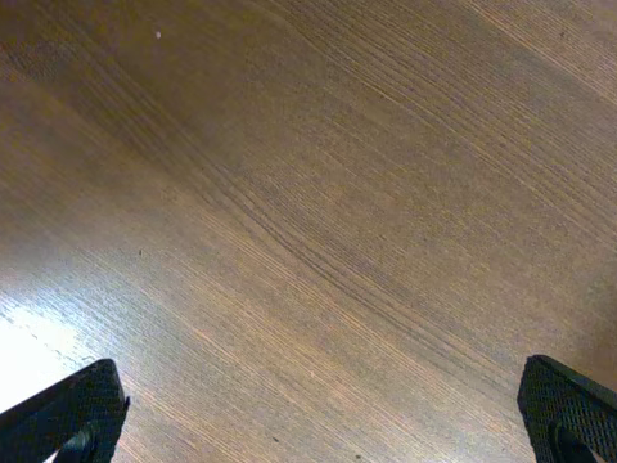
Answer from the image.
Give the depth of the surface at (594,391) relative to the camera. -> Roughly 7.1 cm.
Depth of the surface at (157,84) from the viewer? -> Roughly 39.4 cm.
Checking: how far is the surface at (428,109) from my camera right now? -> Roughly 36.6 cm.
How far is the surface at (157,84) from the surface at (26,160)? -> Roughly 14.5 cm.
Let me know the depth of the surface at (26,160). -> Roughly 40.5 cm.
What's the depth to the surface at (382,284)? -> Roughly 36.6 cm.
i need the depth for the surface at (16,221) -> Roughly 40.4 cm.
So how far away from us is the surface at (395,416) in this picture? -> Roughly 36.1 cm.
